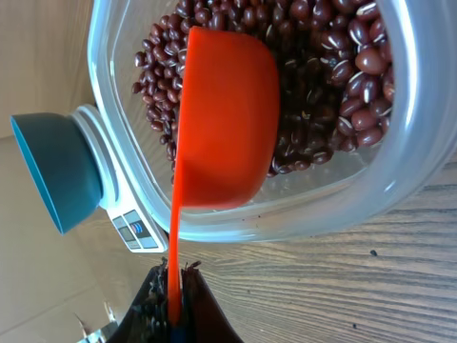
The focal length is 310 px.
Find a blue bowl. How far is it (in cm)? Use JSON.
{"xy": [59, 160], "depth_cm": 34.5}
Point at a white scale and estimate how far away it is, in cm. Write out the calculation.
Location: (144, 236)
Endpoints: (73, 113), (150, 251)
Apparent size = sqrt((150 - 73)^2 + (251 - 113)^2) = 158 px
True size ≈ 20.6 cm
Depth = focal length * true size / apparent size = 310 * 20.6 / 158 = 40.4 cm
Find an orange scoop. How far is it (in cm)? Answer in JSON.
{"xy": [228, 110], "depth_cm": 9.5}
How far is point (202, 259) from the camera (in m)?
0.323
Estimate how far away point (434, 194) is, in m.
0.123
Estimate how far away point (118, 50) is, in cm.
16.1
